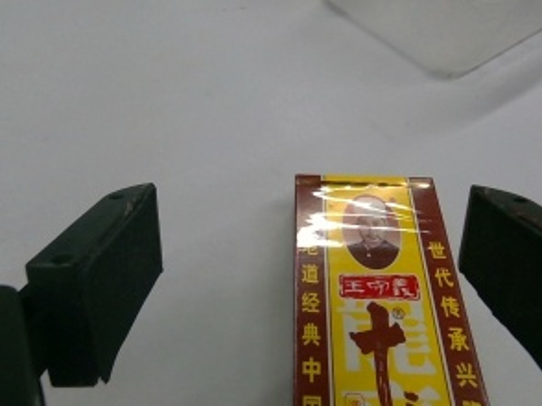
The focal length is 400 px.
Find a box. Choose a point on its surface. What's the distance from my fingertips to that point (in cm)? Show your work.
Where the fingertips would meet: pixel (307, 211), depth ≈ 11.4 cm
Box: pixel (384, 296), depth ≈ 13.7 cm
Forward = object depth − fingertip depth = 13.7 − 11.4 = 2.3 cm
Right of the fingertips ≈ 2.9 cm
Down from the fingertips ≈ 3.1 cm
Distance = √(forward² + right² + down²) = √(2.3² + 2.9² + 3.1²) = 4.8 cm
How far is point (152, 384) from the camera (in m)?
0.146
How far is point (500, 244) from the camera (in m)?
0.086
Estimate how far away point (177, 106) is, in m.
0.234
